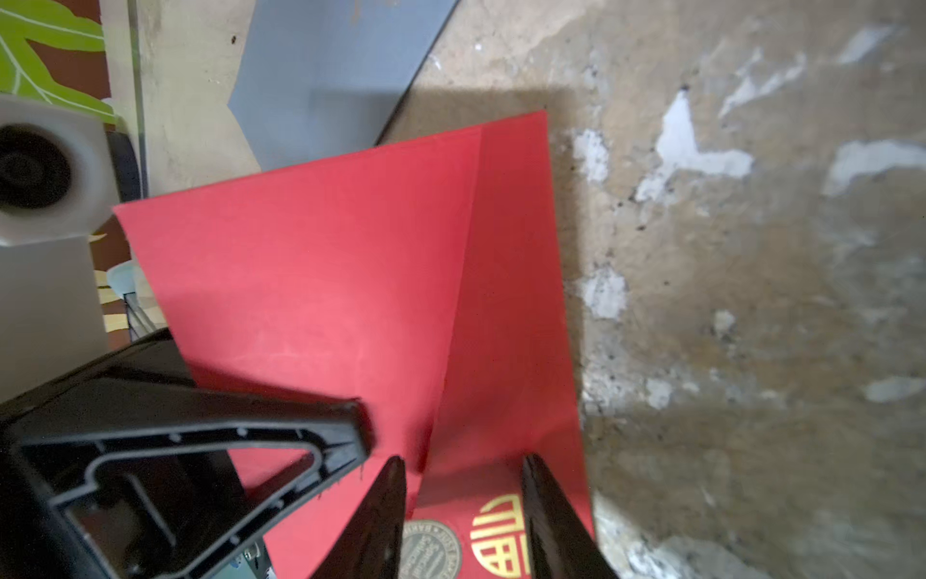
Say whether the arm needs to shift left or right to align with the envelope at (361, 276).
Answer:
Left
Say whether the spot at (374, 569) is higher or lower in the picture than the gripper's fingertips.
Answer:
Lower
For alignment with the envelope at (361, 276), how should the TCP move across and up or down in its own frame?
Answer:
27 mm to the left, 52 mm up
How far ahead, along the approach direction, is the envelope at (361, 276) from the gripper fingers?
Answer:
17 mm
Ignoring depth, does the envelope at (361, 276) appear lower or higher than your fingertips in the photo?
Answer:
Higher
